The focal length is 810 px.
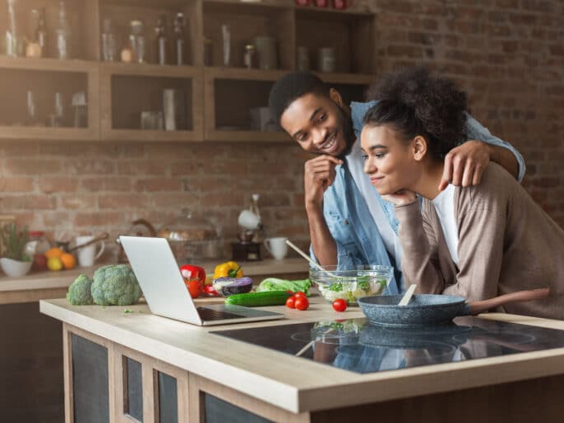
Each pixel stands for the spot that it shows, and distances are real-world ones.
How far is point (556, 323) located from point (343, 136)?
135 centimetres

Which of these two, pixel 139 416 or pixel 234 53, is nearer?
pixel 139 416

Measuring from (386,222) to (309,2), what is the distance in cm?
230

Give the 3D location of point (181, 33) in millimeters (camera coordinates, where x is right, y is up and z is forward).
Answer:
(-566, 999, 4524)

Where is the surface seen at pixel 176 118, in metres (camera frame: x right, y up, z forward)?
(-0.59, 0.51, 4.46)

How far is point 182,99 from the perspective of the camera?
4.50m

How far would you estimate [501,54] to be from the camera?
568 centimetres

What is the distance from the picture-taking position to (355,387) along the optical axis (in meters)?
1.28

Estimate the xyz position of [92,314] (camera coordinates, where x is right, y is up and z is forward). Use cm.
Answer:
(-54, -30, 231)

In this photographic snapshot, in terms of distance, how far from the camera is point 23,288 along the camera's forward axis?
3787 mm

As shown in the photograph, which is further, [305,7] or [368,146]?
[305,7]

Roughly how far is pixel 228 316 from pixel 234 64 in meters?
3.00

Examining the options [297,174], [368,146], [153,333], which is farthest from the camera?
[297,174]

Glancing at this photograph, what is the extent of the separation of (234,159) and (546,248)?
296cm

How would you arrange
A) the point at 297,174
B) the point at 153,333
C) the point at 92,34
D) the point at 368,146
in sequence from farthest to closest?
the point at 297,174 → the point at 92,34 → the point at 368,146 → the point at 153,333

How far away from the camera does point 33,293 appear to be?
12.5 feet

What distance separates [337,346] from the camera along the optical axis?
160cm

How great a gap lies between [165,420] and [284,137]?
9.48ft

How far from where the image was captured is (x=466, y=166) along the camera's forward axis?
2.14 m

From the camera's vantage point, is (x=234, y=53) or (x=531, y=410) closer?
(x=531, y=410)

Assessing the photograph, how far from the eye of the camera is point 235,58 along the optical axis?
192 inches

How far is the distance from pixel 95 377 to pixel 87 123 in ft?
6.90

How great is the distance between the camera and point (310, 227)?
3071mm
